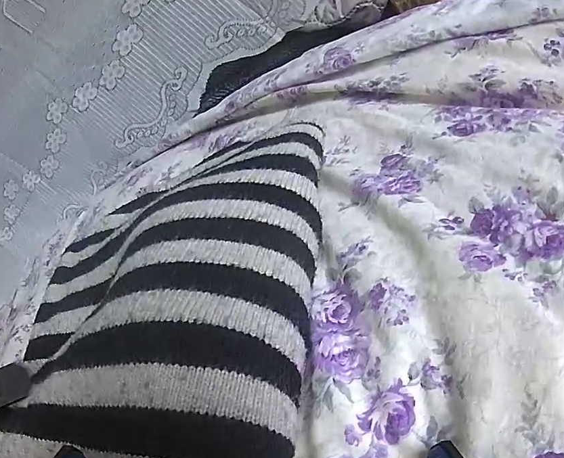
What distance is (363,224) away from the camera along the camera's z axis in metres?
0.188

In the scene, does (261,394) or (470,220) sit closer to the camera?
(261,394)

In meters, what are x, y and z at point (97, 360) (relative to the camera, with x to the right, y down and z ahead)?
(-0.067, 0.045, 0.136)

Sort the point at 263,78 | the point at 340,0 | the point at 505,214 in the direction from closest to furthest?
the point at 505,214 < the point at 263,78 < the point at 340,0

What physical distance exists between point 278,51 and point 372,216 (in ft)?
1.387

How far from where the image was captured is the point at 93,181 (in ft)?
2.280

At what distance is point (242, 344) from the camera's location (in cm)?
12.8

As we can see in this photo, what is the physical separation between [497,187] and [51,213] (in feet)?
2.567

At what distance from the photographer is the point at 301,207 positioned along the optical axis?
0.187 meters

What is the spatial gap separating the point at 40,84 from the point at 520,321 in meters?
0.713

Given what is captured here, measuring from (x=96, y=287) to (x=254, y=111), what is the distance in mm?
230

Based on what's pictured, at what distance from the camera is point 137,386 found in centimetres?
12.1

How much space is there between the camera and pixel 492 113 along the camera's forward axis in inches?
7.48

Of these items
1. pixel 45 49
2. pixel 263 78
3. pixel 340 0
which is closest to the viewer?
pixel 263 78

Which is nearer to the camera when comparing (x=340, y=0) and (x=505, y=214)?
(x=505, y=214)

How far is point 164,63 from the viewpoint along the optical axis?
0.561 m

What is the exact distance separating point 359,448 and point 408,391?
0.023 metres

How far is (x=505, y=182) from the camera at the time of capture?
15.3cm

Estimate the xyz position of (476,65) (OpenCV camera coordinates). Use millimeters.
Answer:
(111, -101, 212)

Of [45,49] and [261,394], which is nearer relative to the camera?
[261,394]

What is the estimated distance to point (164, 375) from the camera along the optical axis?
4.75 inches

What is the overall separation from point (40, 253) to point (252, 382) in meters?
0.710

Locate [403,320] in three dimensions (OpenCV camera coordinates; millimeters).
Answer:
(42, 30, 137)
